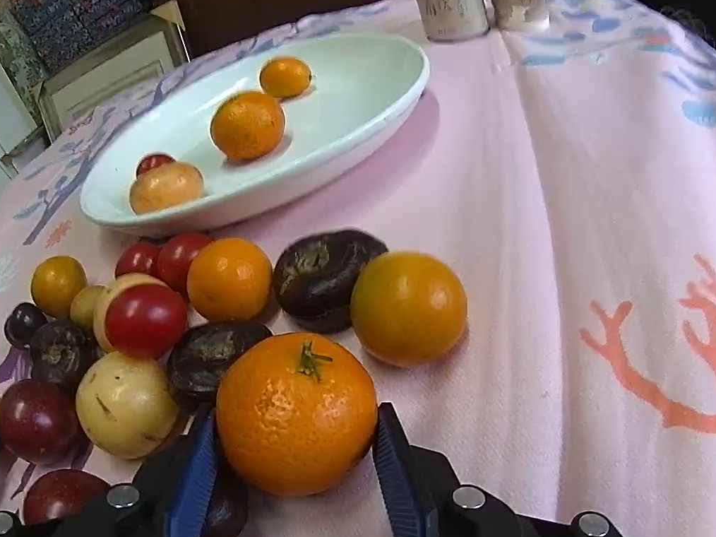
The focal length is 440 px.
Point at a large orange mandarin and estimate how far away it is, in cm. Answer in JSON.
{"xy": [296, 401], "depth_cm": 10.2}
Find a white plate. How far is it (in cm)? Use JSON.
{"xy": [367, 85], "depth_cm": 28.6}
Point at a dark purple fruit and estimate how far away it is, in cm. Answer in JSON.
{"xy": [26, 318], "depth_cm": 22.1}
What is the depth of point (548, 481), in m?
0.098
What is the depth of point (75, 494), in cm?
11.7
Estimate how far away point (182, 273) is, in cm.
19.1
